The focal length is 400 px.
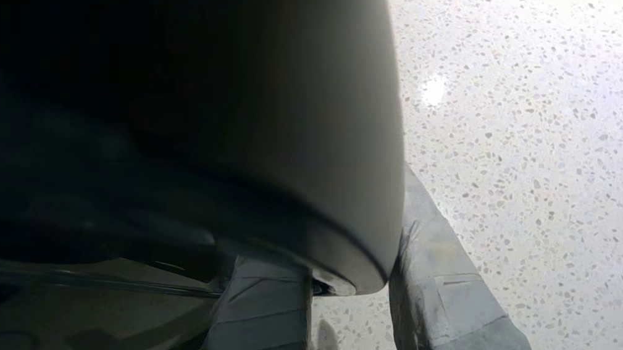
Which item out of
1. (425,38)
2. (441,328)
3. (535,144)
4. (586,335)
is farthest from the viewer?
(425,38)

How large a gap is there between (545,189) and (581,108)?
0.067m

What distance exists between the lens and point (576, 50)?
284 millimetres

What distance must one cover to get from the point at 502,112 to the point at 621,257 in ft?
0.367

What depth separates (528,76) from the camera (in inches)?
11.01

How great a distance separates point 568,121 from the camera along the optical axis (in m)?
0.264

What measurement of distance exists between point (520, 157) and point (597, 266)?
0.077 metres

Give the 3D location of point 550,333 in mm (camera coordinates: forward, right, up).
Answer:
(215, 132, -87)

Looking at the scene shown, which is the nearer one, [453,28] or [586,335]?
[586,335]

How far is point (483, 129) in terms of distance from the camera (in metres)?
0.267

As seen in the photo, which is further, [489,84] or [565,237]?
[489,84]

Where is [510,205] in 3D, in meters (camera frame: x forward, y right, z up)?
(0.244, 0.123, -0.019)

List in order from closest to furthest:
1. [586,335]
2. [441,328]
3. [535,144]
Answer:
[441,328] → [586,335] → [535,144]

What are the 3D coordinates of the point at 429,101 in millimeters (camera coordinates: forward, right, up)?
(279, 82, 51)

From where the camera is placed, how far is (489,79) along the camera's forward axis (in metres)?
0.282

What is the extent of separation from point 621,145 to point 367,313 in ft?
0.638

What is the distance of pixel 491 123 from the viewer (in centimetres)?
26.8

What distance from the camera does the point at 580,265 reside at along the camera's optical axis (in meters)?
0.227

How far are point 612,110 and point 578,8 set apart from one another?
0.287ft

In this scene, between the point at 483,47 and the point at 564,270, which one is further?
the point at 483,47

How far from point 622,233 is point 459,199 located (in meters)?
0.094

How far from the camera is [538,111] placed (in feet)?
0.883

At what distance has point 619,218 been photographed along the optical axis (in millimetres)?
235
